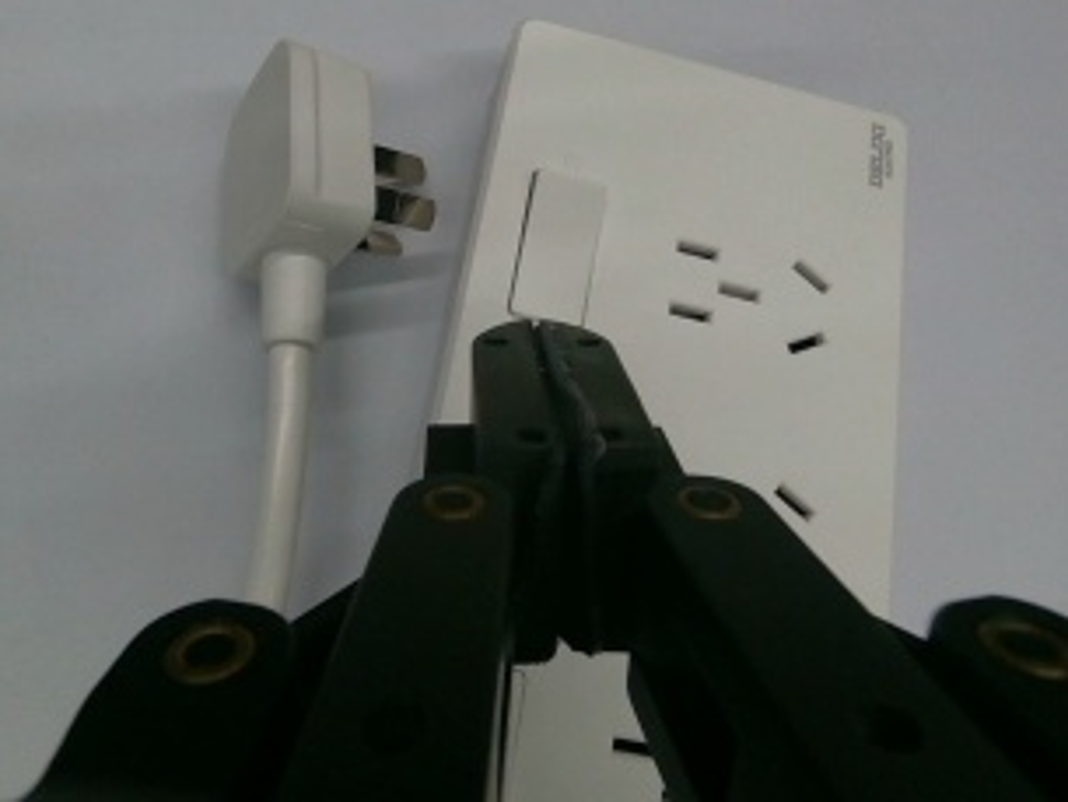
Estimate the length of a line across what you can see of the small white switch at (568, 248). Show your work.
Real size ~ 1.3 cm
Opposite edges: (524, 240), (593, 254)
Size in the image = sqrt((593 - 524)**2 + (254 - 240)**2) = 70 px
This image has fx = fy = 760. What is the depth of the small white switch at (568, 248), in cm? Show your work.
Depth = focal length * real size / size in the image = 760 * 1.3 / 70 = 14.1 cm
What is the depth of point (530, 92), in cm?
14.8
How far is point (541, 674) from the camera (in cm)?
12.2
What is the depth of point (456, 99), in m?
0.17
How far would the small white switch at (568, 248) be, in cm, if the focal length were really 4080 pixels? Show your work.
Depth = focal length * real size / size in the image = 4080 * 1.3 / 70 = 75.8 cm
